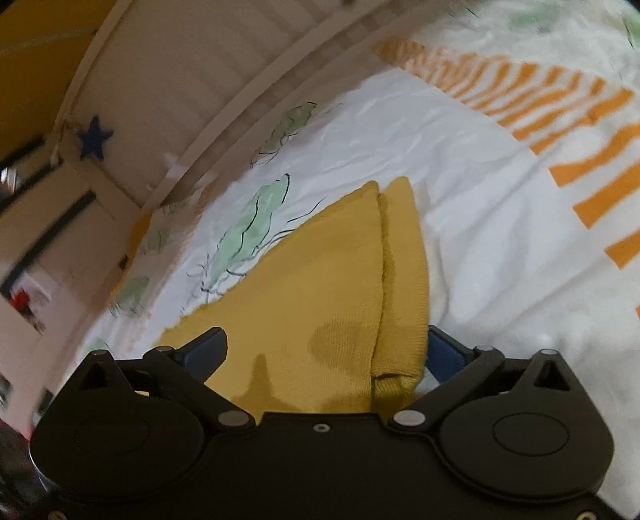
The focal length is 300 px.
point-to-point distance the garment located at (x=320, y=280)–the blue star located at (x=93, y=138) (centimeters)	155.7
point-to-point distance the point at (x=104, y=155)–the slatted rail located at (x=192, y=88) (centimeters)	62.9
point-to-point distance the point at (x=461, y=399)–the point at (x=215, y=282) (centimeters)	39.2
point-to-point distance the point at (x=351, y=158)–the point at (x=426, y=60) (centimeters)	31.4
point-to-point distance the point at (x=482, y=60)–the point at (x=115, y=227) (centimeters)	152.3
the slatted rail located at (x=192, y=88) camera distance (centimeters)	98.3
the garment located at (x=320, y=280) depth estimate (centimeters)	19.5
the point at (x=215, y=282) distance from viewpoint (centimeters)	40.6
